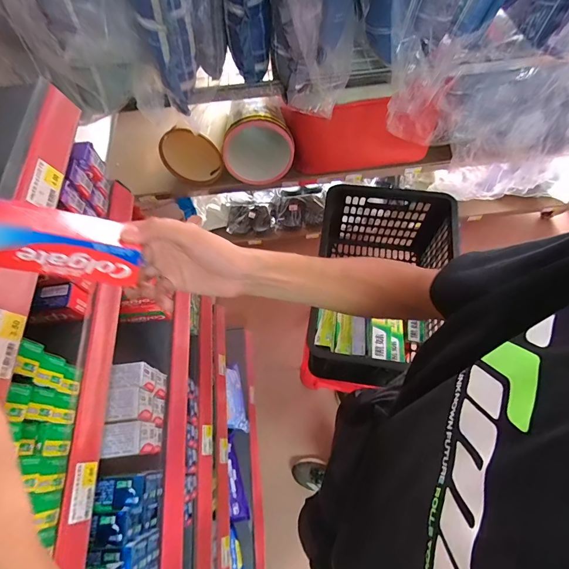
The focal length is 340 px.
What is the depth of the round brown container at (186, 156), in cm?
121.4
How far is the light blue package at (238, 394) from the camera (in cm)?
122.9
